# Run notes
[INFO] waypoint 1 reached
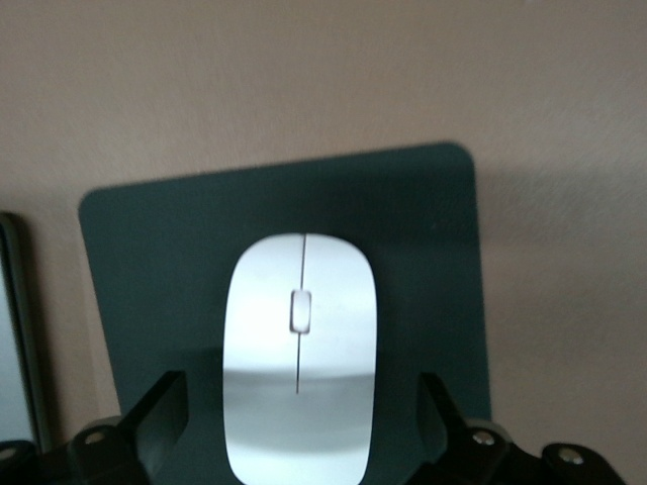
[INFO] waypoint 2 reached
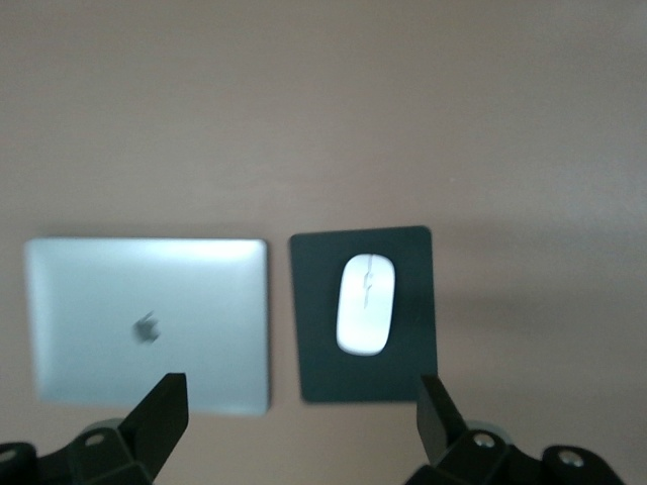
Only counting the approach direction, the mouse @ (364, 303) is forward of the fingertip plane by 270mm.
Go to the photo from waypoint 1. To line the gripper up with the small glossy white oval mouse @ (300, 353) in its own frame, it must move 23mm up.
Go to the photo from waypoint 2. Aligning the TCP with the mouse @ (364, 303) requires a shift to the right.
